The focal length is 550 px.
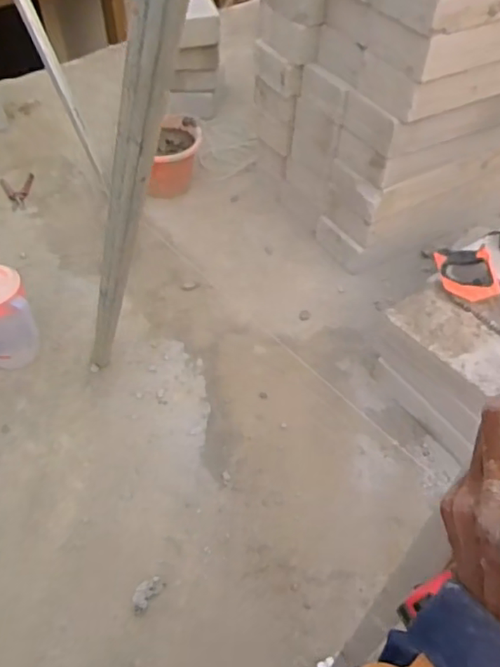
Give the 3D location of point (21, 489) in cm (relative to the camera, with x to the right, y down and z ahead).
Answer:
(-55.7, 37.9, 129.4)

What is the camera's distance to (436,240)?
1.86 meters

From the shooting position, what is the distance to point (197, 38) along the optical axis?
2.26 meters

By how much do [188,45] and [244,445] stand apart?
5.385 feet

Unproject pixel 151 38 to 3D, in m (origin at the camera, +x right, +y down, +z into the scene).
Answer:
(-0.085, -0.250, 0.472)

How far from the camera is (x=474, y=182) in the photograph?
70.83 inches

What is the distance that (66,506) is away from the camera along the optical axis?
1.28m

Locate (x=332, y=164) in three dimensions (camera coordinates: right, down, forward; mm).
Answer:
(243, -507, 1710)

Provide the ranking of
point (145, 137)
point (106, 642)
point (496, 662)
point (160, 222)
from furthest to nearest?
point (160, 222), point (106, 642), point (145, 137), point (496, 662)

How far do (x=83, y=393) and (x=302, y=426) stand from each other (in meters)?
0.60

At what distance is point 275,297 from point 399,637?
4.891ft

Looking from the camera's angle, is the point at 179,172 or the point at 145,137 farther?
the point at 179,172

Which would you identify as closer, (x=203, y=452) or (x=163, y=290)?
(x=203, y=452)

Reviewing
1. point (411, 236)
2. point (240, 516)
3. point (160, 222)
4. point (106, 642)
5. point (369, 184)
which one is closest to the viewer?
point (106, 642)

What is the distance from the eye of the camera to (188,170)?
2.09m

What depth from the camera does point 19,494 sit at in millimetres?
1283

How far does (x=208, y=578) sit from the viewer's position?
116.3 cm

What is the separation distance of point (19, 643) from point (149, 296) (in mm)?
1056

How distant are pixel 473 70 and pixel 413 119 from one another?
177 millimetres

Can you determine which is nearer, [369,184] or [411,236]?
[369,184]

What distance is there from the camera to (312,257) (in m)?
1.89

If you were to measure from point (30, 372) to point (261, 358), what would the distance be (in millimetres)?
667

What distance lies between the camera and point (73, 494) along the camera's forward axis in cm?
128.9
